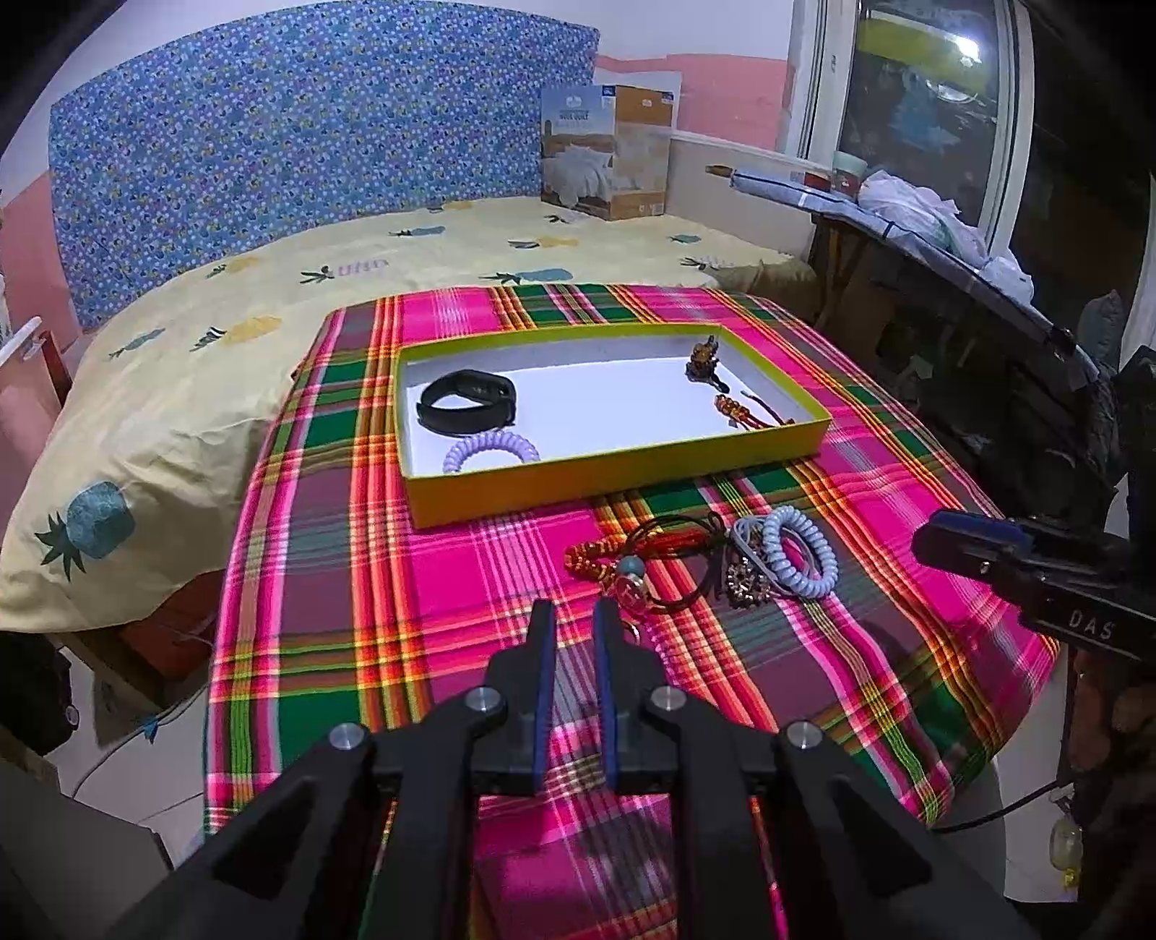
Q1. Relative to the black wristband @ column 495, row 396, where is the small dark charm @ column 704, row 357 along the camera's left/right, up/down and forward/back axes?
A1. Right 0.158 meters; up 0.046 meters; forward 0.048 meters.

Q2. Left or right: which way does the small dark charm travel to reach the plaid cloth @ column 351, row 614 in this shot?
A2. Left.

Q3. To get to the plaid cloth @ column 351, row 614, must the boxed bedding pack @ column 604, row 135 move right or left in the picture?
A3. Left.

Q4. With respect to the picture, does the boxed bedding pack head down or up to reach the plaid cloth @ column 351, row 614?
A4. Down.

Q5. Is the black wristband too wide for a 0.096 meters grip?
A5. No.

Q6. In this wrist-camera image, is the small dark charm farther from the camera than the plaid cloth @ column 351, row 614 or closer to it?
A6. Farther.

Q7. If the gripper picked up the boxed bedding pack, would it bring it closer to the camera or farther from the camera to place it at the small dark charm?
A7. Closer.

